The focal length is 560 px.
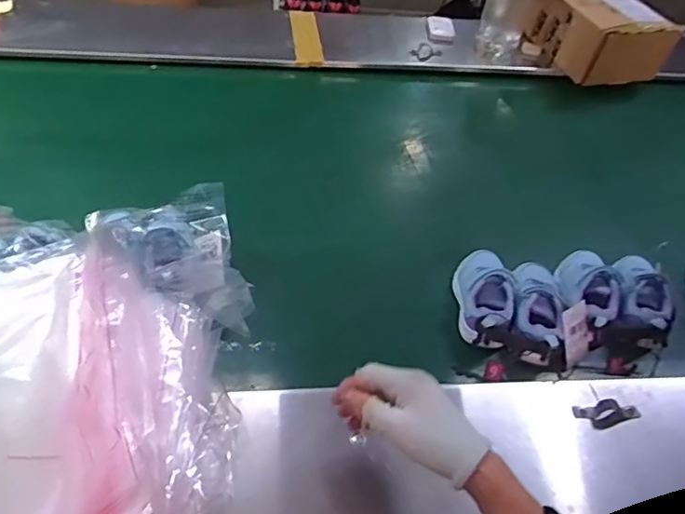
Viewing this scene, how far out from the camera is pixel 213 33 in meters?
1.166

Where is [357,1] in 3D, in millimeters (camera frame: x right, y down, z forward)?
(67, -1162, 2564)

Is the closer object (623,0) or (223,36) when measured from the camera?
(223,36)

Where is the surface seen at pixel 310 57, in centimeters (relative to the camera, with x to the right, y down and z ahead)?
(-7.1, -43.2, 121.4)

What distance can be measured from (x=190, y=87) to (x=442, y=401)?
85.1cm

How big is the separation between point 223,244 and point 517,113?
0.825 metres

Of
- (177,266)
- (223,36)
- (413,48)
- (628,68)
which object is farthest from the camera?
(628,68)

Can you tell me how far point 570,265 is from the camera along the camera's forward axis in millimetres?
827

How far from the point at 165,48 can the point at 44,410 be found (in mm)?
932

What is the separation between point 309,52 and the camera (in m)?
1.225

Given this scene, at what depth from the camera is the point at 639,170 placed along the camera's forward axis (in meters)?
1.271

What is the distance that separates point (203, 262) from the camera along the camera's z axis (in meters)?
0.719

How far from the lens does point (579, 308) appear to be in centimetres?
73.7

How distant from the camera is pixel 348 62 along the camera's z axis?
4.066 feet

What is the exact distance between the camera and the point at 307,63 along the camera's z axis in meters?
1.200

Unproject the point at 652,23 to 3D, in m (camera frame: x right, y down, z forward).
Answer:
(0.689, -0.520, 1.294)

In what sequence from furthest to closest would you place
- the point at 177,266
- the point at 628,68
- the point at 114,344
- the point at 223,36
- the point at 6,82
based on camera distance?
the point at 628,68 → the point at 223,36 → the point at 6,82 → the point at 177,266 → the point at 114,344

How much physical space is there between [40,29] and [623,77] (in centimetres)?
141.3

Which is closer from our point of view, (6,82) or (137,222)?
(137,222)

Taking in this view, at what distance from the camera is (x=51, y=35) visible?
3.695ft

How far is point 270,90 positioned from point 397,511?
83.8cm

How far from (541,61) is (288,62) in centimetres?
60.5

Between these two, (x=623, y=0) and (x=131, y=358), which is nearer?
(x=131, y=358)
